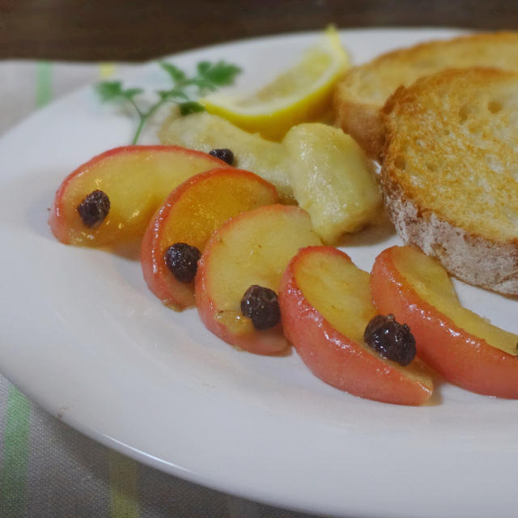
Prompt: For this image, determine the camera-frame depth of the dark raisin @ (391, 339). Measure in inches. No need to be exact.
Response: 10 inches

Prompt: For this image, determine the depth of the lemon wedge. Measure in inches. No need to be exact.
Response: 15 inches

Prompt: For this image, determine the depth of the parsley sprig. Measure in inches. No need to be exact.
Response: 15 inches

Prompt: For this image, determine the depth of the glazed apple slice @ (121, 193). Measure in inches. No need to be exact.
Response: 12 inches

